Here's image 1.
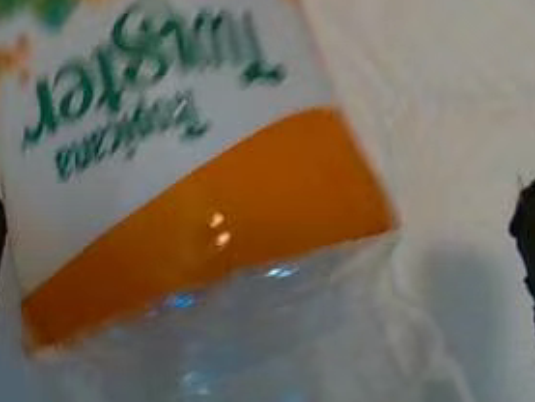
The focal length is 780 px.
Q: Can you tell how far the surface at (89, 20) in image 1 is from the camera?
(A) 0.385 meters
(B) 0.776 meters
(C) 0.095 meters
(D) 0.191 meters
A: (C) 0.095 meters
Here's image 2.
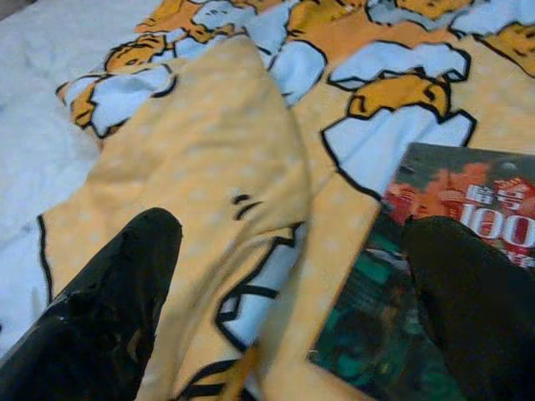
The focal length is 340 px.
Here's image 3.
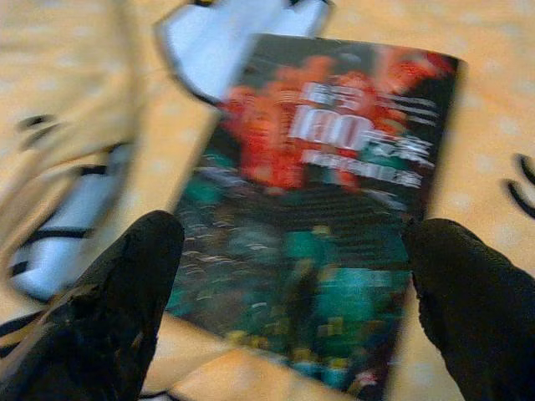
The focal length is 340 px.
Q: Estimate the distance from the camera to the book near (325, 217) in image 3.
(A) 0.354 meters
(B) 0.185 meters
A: (B) 0.185 meters
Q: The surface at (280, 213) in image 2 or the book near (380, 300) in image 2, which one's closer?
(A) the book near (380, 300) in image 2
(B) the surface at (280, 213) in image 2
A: (A) the book near (380, 300) in image 2
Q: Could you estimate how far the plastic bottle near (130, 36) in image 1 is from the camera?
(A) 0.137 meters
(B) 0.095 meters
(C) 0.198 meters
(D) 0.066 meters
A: (B) 0.095 meters
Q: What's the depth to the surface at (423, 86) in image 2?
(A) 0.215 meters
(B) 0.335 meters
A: (B) 0.335 meters
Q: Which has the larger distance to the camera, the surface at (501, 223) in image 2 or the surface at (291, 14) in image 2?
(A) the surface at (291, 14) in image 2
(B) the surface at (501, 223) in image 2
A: (A) the surface at (291, 14) in image 2
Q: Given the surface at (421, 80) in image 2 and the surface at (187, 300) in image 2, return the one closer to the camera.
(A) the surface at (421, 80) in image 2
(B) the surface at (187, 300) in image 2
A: (B) the surface at (187, 300) in image 2
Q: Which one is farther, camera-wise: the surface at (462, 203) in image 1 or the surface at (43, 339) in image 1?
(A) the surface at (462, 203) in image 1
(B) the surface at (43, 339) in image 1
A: (A) the surface at (462, 203) in image 1
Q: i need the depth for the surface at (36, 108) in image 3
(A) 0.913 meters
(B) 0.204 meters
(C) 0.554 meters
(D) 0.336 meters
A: (B) 0.204 meters
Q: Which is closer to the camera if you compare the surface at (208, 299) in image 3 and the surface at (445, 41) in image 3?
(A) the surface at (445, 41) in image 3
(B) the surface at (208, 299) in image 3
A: (B) the surface at (208, 299) in image 3
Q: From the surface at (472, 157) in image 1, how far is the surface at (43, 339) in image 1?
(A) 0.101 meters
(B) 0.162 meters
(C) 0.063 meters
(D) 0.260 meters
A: (A) 0.101 meters
